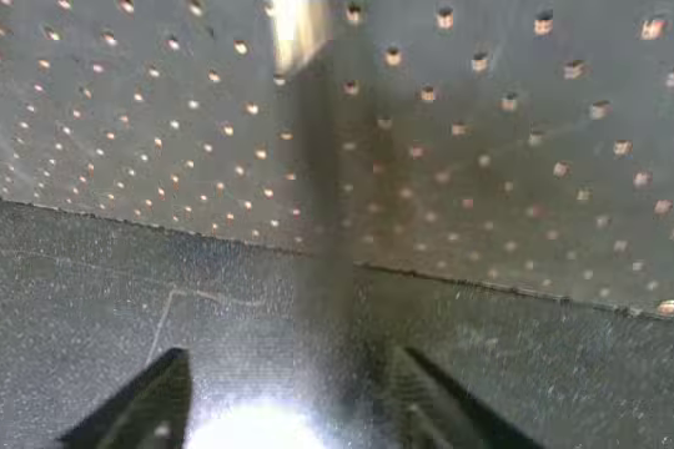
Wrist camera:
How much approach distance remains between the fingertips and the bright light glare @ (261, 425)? around 69 millimetres
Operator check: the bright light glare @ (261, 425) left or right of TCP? left
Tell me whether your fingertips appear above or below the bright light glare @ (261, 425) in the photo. above
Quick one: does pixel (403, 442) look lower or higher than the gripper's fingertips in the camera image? lower
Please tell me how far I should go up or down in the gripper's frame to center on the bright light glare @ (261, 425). down by 124 millimetres
